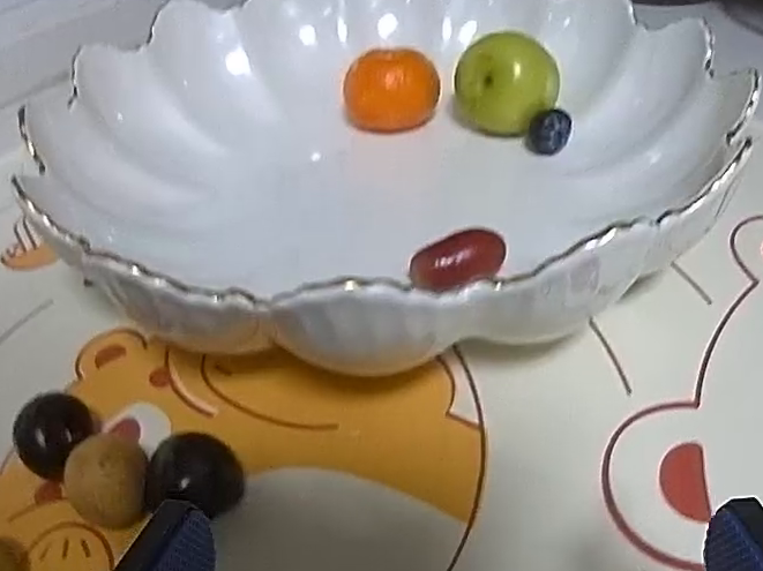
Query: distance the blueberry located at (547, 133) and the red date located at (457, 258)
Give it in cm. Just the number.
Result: 10.1
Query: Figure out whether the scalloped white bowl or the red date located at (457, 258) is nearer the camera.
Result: red date
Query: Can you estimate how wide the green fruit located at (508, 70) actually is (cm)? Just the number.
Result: 4.9
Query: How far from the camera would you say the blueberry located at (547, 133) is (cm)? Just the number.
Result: 30.7
